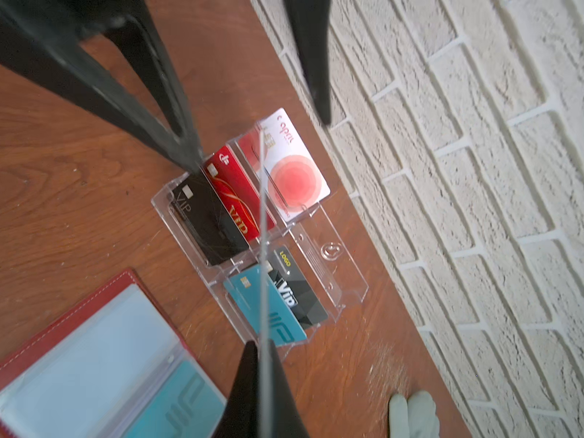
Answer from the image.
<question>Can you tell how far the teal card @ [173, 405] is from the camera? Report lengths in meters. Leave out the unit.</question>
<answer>0.187</answer>
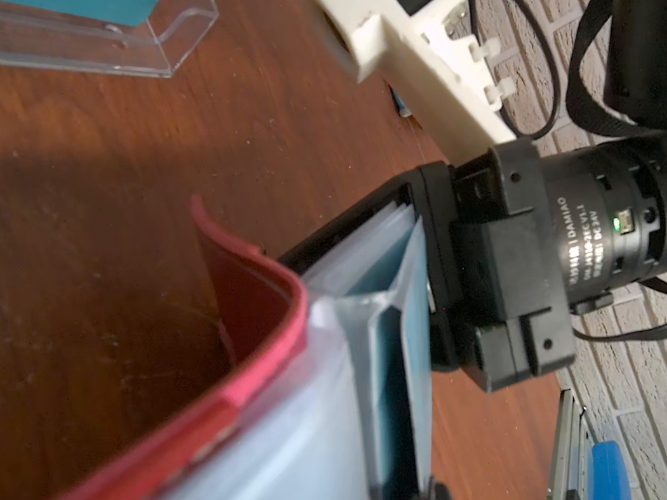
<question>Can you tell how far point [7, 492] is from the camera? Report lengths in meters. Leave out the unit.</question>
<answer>0.105</answer>
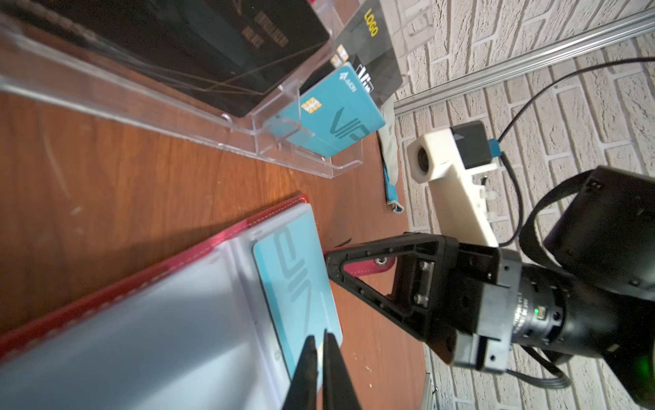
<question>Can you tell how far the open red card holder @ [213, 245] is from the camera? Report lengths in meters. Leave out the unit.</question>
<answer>0.091</answer>
